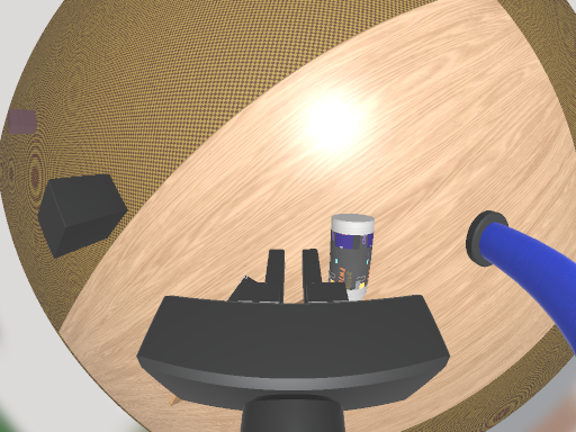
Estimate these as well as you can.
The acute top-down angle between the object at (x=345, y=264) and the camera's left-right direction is 90 degrees.
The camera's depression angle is 77 degrees.
